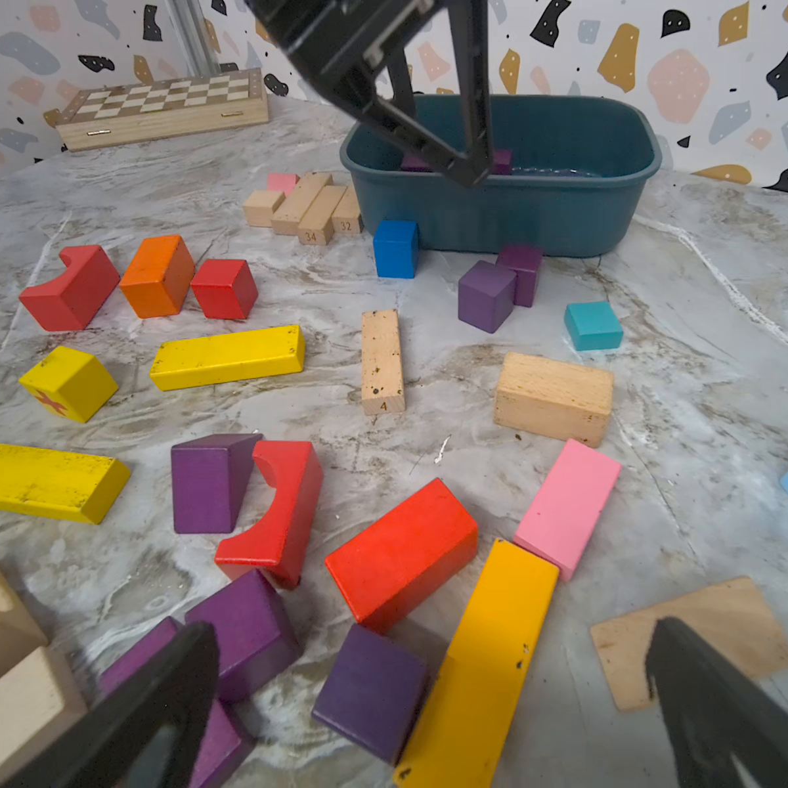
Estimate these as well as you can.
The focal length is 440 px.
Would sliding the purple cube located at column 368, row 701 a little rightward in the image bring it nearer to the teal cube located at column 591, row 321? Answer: yes
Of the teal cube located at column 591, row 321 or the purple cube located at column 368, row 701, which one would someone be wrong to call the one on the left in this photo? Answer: the teal cube
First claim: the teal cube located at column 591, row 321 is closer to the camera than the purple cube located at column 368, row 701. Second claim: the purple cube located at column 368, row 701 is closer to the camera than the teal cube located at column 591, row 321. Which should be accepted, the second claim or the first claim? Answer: the second claim
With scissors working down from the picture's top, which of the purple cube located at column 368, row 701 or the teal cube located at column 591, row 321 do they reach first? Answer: the teal cube
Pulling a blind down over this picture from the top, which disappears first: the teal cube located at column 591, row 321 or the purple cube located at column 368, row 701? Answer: the teal cube
